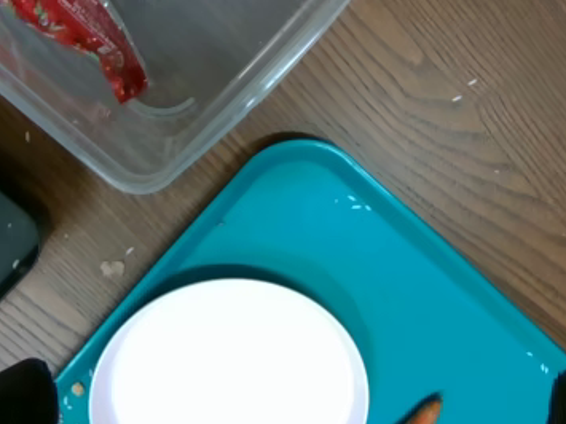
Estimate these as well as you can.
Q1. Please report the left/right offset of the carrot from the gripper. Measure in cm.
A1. right: 8.6 centimeters

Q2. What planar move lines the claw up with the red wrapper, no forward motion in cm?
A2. left: 12.9 centimeters and up: 4.7 centimeters

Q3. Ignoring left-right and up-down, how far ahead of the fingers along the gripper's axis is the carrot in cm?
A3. 20.2 centimeters

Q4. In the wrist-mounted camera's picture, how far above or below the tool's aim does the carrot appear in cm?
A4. down: 23.7 centimeters

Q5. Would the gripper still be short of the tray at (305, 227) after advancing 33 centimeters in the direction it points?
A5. nope

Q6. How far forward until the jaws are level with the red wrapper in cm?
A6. 21.9 centimeters

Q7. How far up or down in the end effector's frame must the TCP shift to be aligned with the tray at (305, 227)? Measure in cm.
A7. down: 9.4 centimeters

